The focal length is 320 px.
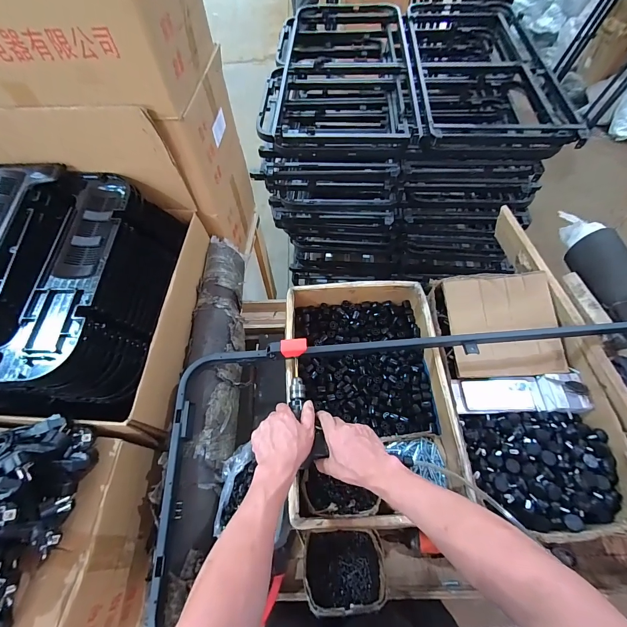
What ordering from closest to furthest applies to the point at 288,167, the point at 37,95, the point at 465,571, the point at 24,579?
the point at 465,571
the point at 24,579
the point at 37,95
the point at 288,167

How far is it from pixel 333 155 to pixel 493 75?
0.996 meters

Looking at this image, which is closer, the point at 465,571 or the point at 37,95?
the point at 465,571

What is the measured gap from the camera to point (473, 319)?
83.0 centimetres

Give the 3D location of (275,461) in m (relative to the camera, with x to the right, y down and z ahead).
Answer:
(-0.062, 0.242, 0.521)

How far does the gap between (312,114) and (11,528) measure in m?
1.660

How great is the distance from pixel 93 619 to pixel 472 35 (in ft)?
8.507

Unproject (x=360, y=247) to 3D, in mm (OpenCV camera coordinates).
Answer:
(231, -324, 1567)

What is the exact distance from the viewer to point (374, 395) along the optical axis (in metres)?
0.804

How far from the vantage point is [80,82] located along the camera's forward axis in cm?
58.2

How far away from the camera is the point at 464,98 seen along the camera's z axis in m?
1.411

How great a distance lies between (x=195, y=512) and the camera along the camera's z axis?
0.587 m

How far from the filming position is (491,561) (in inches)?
14.64

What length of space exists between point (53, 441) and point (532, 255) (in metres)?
1.146

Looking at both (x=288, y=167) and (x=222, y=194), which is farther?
(x=288, y=167)

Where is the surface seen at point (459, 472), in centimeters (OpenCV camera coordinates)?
(28.0, 30.5, 61.2)

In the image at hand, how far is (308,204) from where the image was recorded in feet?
4.132

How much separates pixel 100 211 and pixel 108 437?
48.1 centimetres

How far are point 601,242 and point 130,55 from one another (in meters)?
1.180

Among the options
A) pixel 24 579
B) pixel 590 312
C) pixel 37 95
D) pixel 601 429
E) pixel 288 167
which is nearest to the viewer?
pixel 24 579

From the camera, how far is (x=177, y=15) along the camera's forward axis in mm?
605

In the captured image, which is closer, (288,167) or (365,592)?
(365,592)

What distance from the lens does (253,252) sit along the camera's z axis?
4.411 feet
